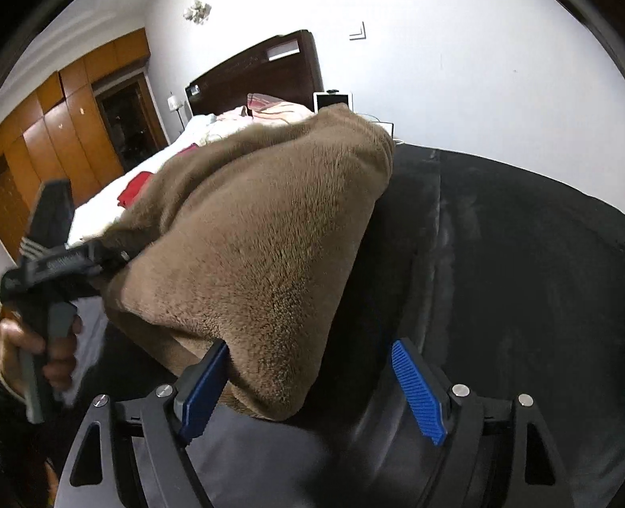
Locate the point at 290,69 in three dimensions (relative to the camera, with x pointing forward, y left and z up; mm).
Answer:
(1023, 113, 971)

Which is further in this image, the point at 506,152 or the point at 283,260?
the point at 506,152

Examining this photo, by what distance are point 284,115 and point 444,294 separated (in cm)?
114.6

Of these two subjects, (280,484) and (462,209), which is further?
(462,209)

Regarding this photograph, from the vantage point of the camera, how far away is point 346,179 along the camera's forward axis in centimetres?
14.4

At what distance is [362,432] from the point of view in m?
0.103

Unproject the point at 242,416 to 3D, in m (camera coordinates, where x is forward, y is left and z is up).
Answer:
(0.118, 0.042, -0.095)

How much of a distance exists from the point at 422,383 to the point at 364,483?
2.79 inches

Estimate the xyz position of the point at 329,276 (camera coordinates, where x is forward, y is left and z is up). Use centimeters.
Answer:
(11.8, -0.8, -1.1)

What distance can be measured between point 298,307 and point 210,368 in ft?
0.147

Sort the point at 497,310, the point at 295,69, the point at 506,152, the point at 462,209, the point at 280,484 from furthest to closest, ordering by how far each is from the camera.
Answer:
the point at 295,69 → the point at 506,152 → the point at 462,209 → the point at 497,310 → the point at 280,484

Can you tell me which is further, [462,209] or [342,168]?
[462,209]

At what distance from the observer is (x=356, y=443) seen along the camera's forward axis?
0.325 feet

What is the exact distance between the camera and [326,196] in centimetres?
13.2

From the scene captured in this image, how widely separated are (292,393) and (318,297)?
45 mm

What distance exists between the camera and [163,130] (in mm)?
3080

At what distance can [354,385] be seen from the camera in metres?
0.125

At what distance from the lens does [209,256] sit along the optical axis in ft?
0.355

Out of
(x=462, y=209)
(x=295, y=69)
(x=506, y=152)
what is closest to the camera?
(x=462, y=209)

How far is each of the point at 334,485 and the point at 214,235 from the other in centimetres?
14.1

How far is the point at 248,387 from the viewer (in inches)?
3.51

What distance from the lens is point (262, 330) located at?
9.5cm

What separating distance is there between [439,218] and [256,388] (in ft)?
0.752
